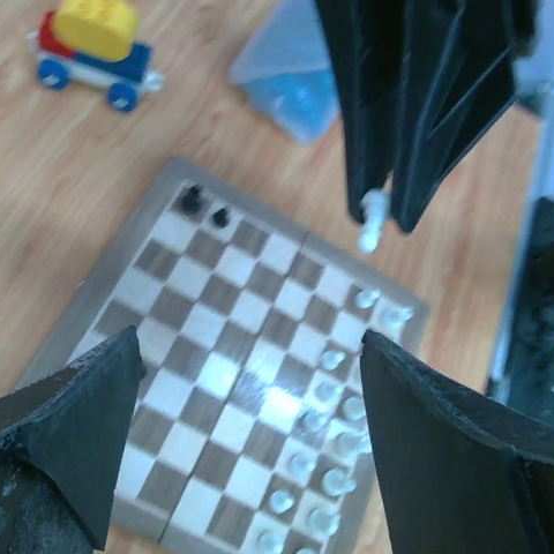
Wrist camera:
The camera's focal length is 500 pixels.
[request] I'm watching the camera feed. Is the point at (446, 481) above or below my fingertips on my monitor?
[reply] Below.
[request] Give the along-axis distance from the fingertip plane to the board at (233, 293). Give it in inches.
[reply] Approximately 7.1 in.
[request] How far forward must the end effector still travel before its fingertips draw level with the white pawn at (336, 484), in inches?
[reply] Approximately 1.7 in.
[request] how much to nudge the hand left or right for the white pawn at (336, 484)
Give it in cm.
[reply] Right 6.6 cm.
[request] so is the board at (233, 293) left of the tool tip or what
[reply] Yep.
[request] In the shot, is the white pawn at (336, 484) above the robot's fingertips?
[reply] Nope.
